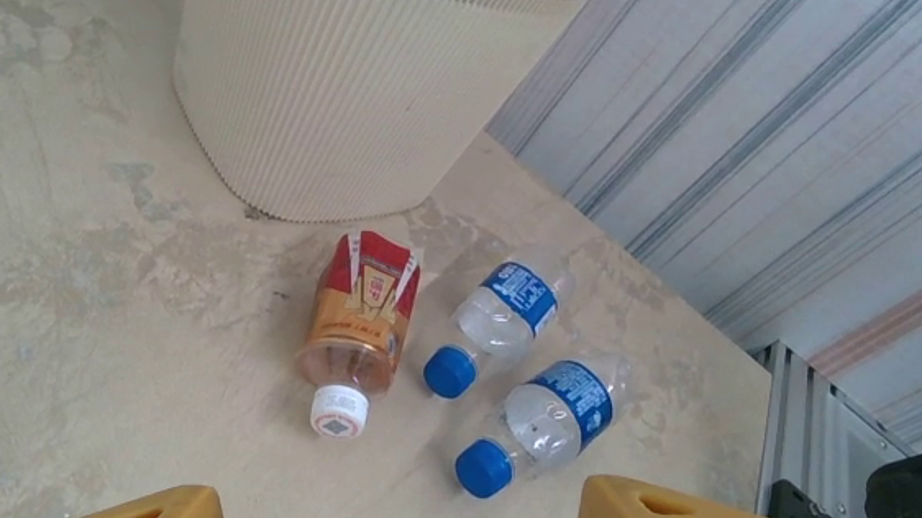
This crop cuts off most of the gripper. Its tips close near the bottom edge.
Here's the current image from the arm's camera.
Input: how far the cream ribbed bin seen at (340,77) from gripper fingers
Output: 12.6 in
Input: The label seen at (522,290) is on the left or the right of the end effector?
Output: right
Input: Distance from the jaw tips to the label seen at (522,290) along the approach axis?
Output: 13.1 in
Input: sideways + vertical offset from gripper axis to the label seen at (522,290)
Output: right 3.5 in, down 5.4 in
